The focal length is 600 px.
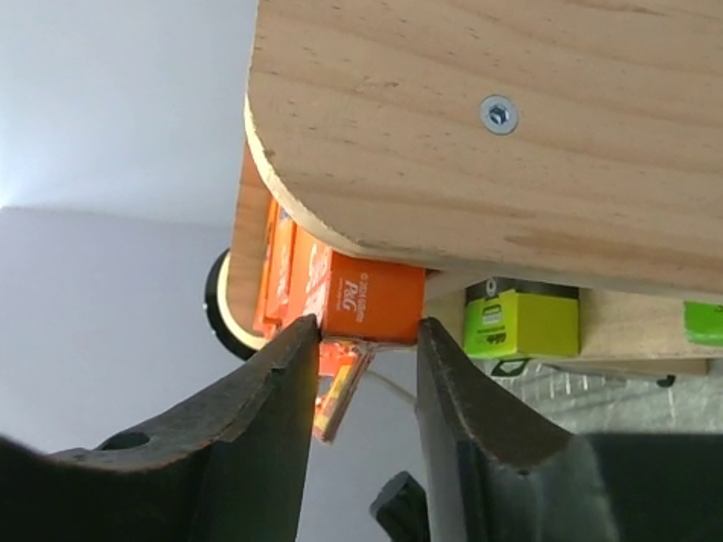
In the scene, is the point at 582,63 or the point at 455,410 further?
the point at 582,63

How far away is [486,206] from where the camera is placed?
0.444 feet

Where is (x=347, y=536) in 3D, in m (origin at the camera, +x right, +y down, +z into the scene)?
(-0.022, 0.453, 1.032)

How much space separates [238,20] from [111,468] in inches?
25.94

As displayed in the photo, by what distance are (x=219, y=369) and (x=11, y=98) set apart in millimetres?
529

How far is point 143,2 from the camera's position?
598 millimetres

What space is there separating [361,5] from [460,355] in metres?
0.083

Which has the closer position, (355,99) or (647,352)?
(355,99)

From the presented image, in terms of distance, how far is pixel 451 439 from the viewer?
0.250 feet

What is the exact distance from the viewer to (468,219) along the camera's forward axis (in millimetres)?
134

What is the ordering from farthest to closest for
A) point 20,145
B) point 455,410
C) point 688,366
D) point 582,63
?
point 20,145, point 688,366, point 582,63, point 455,410

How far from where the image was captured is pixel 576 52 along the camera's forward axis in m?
0.148

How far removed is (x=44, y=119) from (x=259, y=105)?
2.559 feet

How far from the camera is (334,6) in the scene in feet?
0.442

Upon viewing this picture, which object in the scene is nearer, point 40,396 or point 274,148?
point 274,148

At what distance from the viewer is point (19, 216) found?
40.72 inches

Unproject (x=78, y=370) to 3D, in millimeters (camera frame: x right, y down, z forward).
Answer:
(-463, 163, 1001)

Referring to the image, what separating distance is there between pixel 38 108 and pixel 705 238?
0.812 m

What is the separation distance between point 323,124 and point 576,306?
1.223 ft

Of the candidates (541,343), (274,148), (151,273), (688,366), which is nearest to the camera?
(274,148)

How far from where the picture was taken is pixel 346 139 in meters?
0.130

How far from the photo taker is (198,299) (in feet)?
3.535

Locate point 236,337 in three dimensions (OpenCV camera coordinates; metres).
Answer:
(-0.165, 0.088, 0.808)
